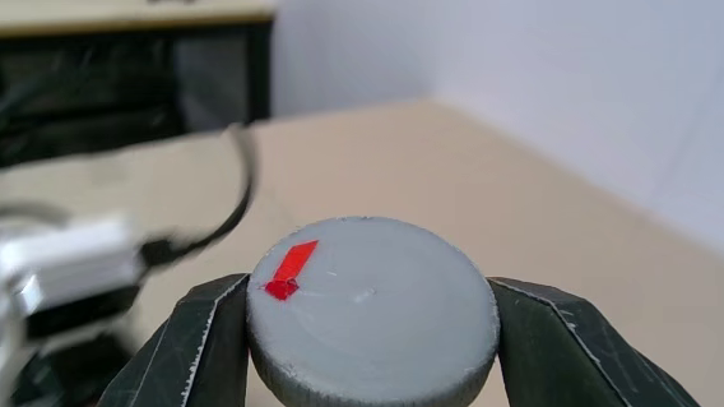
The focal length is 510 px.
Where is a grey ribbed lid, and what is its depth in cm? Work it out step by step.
Location: (375, 315)
Endpoints: (249, 327), (499, 327)
Span in the image = 499 − 249 = 250 px
Real span ≈ 4.5 cm
Depth = focal length × real span / span in the image = 510 × 4.5 / 250 = 9.2 cm
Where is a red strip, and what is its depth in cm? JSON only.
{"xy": [281, 286], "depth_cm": 9.7}
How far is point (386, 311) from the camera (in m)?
0.09
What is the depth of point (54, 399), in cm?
20.6
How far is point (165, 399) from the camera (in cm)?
6.2
